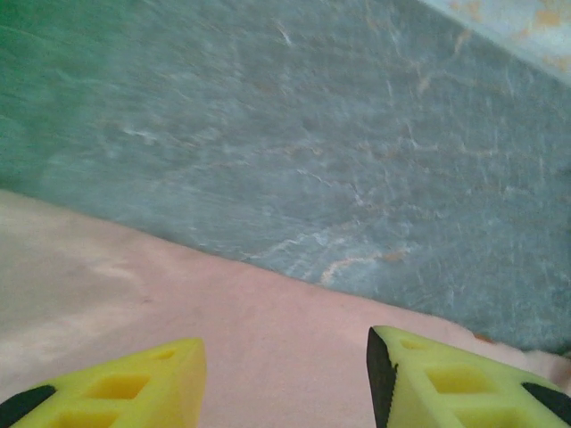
- What depth would a depth sensor at the camera report for the spot at pixel x=62, y=133? Report lengths in m. Digits only.
= 0.218
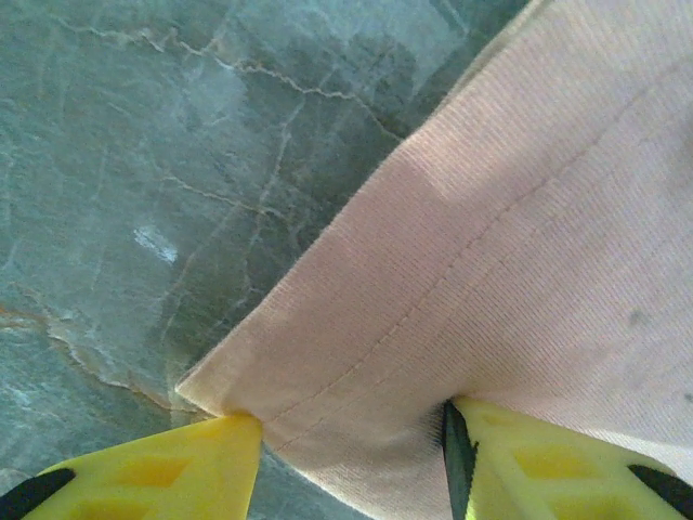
- What depth would a depth sensor at the camera report for the spot at pixel x=613, y=371? Report lengths in m. Digits only.
= 0.090
